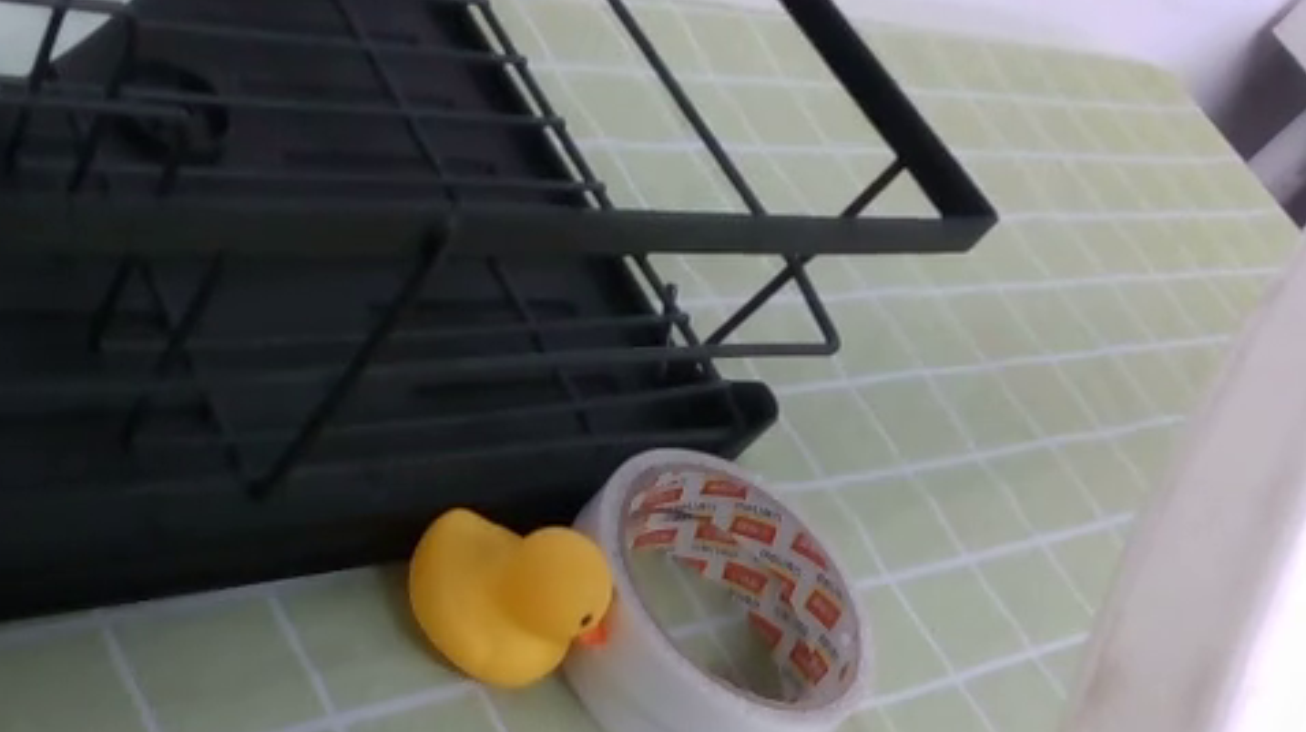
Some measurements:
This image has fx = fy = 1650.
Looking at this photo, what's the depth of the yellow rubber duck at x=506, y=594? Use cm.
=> 42.7 cm.
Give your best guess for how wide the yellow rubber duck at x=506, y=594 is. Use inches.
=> 2.0 in.
